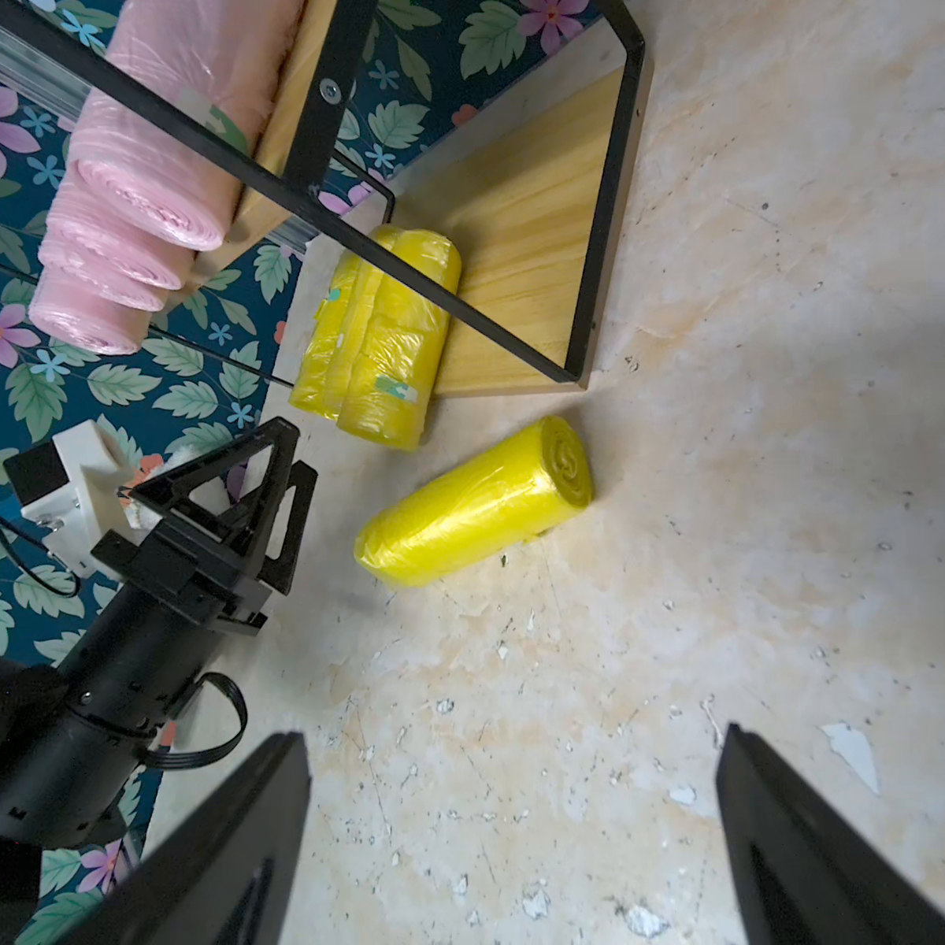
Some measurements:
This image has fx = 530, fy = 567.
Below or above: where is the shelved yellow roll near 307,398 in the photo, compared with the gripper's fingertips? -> Above.
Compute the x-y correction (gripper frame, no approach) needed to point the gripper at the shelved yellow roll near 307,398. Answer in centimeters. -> Left: 16 cm, down: 6 cm.
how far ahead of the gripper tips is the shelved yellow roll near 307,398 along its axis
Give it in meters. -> 0.34 m.
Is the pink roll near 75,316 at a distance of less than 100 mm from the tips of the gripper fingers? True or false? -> False.
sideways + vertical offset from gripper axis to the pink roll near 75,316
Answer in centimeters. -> Left: 23 cm, up: 3 cm.
